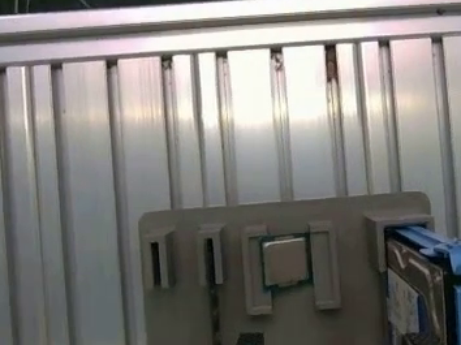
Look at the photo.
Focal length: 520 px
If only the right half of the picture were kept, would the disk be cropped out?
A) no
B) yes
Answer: A
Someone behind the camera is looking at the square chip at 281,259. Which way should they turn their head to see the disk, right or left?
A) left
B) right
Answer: B
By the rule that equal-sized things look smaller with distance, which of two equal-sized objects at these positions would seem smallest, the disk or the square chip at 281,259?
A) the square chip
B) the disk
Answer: A
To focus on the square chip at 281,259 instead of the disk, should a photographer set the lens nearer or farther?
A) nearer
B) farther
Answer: B
